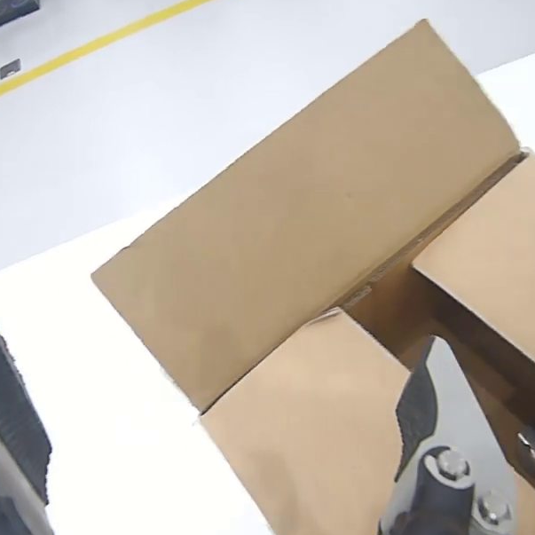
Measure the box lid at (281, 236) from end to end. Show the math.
True size ≈ 29.2 cm
Edges: (145, 344), (476, 83)
Size in the image = √((476 - 145)² + (344 - 83)²) = 422 px
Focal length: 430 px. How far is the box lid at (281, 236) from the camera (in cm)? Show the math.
Distance = focal length · true size / size in the image = 430 · 29.2 / 422 = 29.8 cm
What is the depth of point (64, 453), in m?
0.467
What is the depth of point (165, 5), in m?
1.995
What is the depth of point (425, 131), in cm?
28.6
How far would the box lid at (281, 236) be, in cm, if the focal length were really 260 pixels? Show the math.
Distance = focal length · true size / size in the image = 260 · 29.2 / 422 = 18.0 cm
